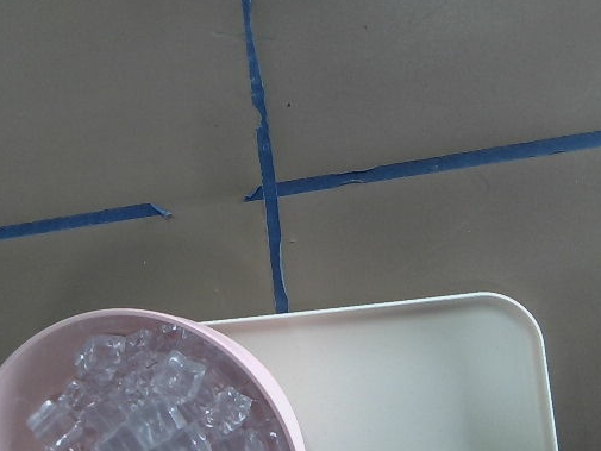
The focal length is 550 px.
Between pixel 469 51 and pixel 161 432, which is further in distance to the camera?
pixel 469 51

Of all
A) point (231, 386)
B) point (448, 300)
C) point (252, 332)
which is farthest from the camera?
point (252, 332)

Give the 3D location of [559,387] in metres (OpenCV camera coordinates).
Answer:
(0.164, 0.102, 0.337)

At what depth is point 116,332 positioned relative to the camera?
0.339 metres

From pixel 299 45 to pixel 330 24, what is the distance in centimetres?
2.6

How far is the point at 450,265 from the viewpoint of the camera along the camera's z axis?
0.358 m

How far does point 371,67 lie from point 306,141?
0.067 m

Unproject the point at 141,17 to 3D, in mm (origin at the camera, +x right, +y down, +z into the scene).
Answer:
(-120, -157, 425)

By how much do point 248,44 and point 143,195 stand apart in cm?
13.4

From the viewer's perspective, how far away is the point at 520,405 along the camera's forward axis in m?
0.338

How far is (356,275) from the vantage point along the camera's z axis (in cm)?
37.3

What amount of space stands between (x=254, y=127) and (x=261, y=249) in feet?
0.285

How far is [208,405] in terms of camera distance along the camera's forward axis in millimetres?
329

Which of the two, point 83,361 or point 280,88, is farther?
point 280,88

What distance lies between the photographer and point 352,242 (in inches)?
14.76

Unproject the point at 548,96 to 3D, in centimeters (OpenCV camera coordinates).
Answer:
(16.0, -8.3, 35.1)

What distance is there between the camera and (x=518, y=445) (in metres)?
0.337

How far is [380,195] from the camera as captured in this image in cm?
37.3

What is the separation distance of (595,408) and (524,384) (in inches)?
1.79

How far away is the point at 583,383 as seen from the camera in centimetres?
33.4

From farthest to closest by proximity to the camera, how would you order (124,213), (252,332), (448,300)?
(124,213) > (252,332) > (448,300)

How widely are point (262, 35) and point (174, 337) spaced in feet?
0.721

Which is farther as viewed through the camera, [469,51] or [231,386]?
[469,51]
